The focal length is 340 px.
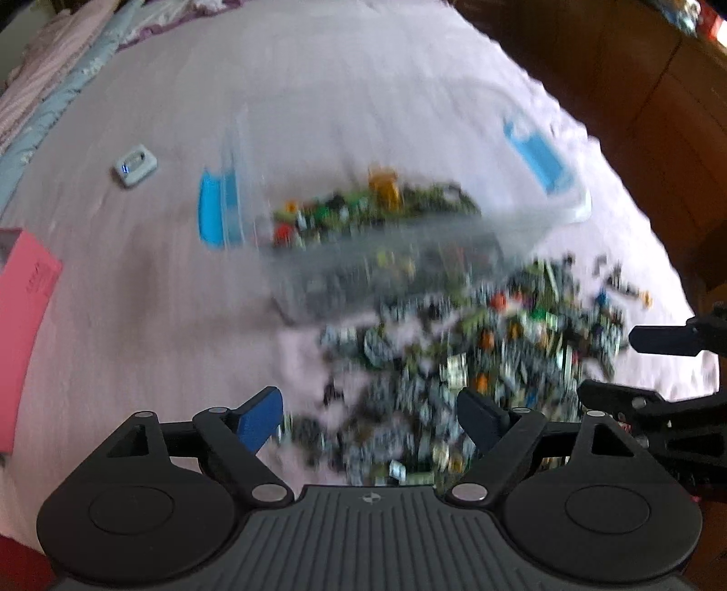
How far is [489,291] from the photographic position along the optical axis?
1.127 ft

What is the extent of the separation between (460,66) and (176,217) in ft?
2.12

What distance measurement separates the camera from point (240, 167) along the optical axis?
0.25 meters

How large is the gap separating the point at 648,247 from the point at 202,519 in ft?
1.99

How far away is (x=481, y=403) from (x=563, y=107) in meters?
1.76

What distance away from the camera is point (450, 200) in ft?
1.29

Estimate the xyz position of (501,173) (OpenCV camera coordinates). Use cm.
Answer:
(18.5, -19.5, 43.1)

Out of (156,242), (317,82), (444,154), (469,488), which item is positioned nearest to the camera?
(469,488)

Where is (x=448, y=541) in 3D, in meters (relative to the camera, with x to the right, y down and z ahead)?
(0.013, 0.038, 0.046)

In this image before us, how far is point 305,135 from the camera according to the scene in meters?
0.44

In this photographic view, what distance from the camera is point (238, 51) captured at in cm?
59.1

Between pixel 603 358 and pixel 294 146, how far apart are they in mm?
480

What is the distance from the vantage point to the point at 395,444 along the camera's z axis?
278mm

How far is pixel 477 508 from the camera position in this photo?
0.179ft

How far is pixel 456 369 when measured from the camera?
0.30m

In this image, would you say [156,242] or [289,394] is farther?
[156,242]

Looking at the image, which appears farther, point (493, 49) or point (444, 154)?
point (493, 49)
